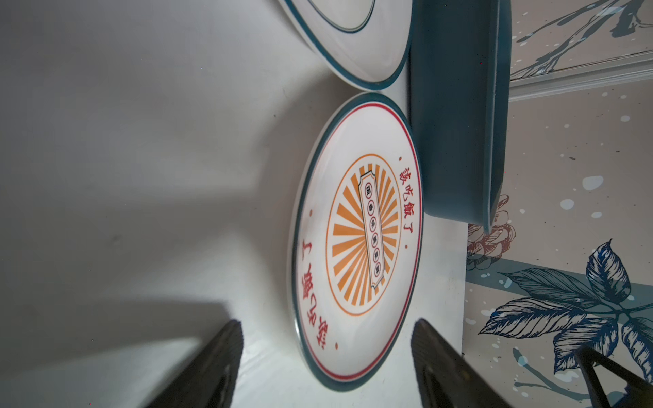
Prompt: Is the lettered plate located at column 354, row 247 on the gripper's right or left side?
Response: Pretty sure it's right.

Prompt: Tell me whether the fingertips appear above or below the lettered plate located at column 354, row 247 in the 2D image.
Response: In the 2D image, the fingertips are below the lettered plate located at column 354, row 247.

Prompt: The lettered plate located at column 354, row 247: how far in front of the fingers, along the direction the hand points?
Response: 6.8 centimetres from the fingertips.

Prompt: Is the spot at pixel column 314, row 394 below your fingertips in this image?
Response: Yes.

